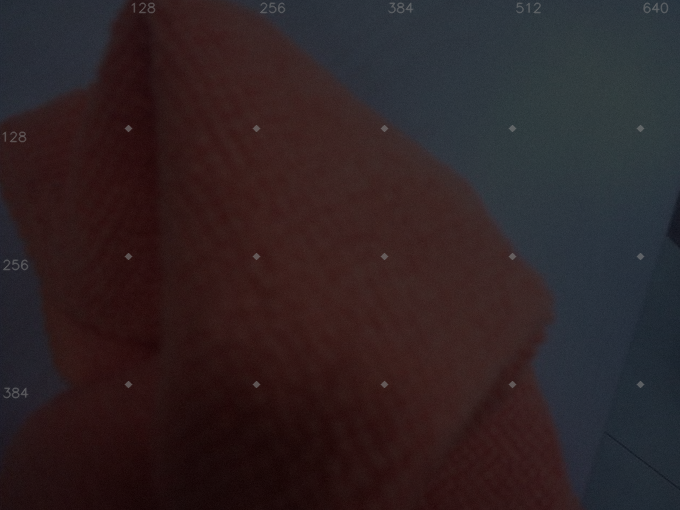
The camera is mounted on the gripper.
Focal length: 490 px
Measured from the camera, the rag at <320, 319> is 6.2 cm away.
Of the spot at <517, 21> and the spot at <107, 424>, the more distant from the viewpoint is the spot at <517, 21>.
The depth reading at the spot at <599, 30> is 17.5 cm.
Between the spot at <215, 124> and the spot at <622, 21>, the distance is 18.2 cm.
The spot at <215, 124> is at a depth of 6.6 cm.
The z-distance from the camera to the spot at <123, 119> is 7.2 cm.
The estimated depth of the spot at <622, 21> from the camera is 18.2 cm.
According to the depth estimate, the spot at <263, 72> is 7.2 cm from the camera.
